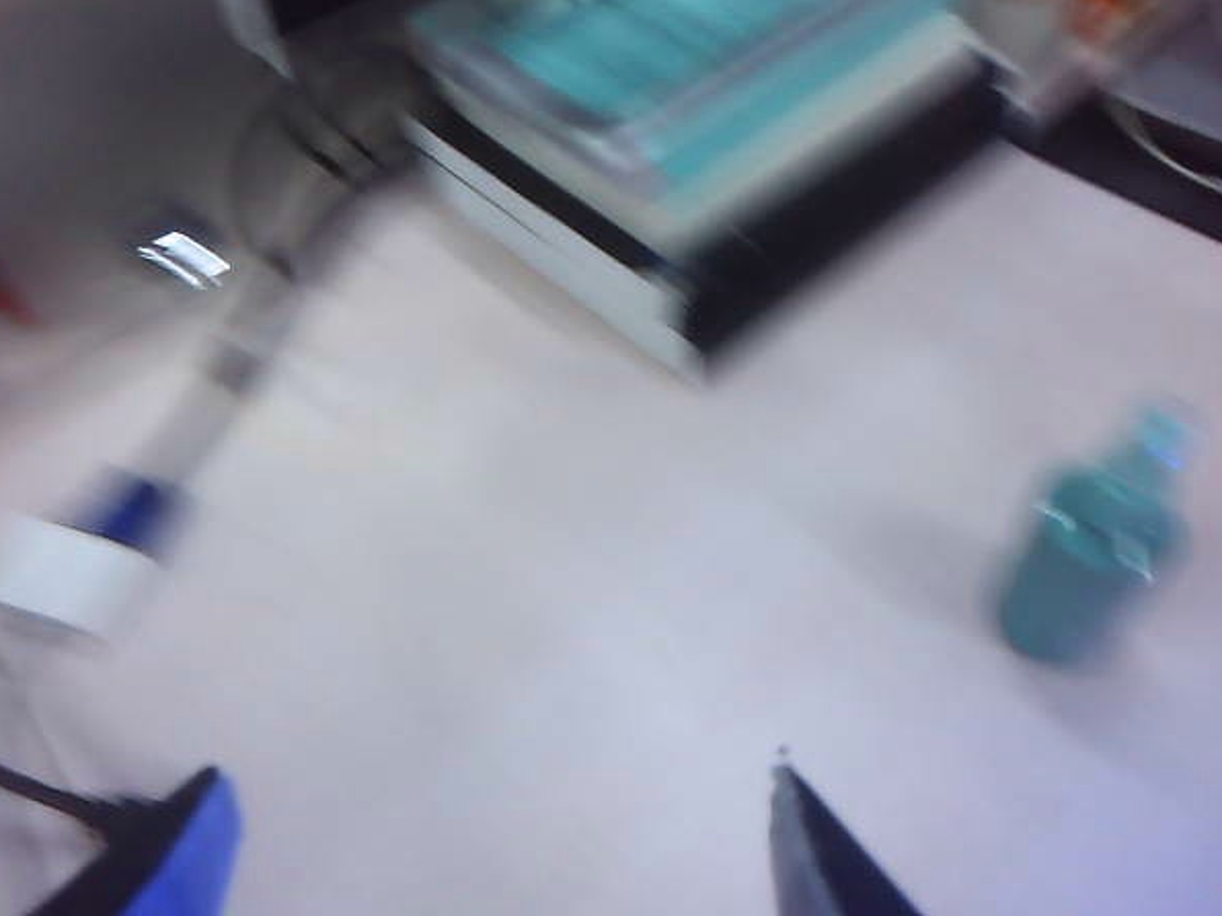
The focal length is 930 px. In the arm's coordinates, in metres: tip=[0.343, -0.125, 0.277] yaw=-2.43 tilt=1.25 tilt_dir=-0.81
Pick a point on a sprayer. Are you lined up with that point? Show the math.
Sprayer: pixel (1087, 559)
Where the gripper would land if lowered straight down: below the image
Offset right in the image ≈ 0.158 m
Offset up in the image ≈ 0.149 m
Image right, in the arm's axes = (cos(yaw), sin(yaw)) = (cos(-2.43), sin(-2.43)) = (-0.757, -0.653)
Image up, in the arm's axes = (-sin(yaw), cos(yaw)) = (0.653, -0.757)
Move = offset right * image right + offset up * image up = 0.158 * (-0.757, -0.653) + 0.149 * (0.653, -0.757) = (-0.022, -0.216) m
Goal = tip + move = (0.343, -0.125) + (-0.022, -0.216) = (0.321, -0.341) m
Length of the move = sqrt((-0.022)^2 + (-0.216)^2) = 0.217 m
Lined up (within 0.02 m)? 0.217 >= 0.02, so no
